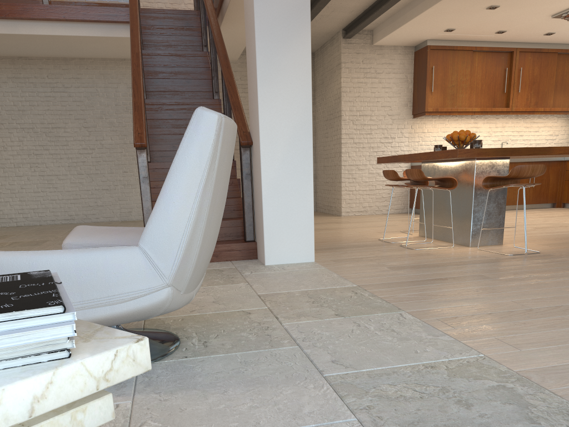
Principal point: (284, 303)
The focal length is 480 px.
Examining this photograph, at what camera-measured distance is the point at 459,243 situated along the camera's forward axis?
4947 millimetres

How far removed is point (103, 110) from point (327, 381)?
867 centimetres

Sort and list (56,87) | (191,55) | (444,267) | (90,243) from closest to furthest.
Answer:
(90,243) → (444,267) → (191,55) → (56,87)

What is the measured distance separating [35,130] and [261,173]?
660 cm

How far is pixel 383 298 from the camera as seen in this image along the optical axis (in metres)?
2.96

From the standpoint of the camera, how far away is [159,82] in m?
6.21

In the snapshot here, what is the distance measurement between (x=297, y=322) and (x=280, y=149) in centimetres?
199

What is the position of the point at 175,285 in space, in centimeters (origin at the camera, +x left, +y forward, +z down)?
(41, 182, -7)

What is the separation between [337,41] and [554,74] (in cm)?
393

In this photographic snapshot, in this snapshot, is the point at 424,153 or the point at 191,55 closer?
the point at 424,153

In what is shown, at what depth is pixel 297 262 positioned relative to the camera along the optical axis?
4241 mm

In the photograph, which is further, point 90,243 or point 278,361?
point 90,243

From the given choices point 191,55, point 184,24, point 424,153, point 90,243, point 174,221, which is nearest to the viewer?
point 174,221

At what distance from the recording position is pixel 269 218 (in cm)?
409

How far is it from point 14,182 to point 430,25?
7455 mm

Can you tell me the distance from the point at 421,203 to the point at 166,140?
9.84 feet

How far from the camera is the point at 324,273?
3746 mm

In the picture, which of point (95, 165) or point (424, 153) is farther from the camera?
point (95, 165)

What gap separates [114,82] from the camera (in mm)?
8739

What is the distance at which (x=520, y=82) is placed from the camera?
27.7ft

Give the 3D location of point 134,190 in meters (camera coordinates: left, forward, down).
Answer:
(2.87, 9.26, -2.17)

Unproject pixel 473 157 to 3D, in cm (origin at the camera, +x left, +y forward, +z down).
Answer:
(-164, 420, -127)

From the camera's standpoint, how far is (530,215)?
779 centimetres
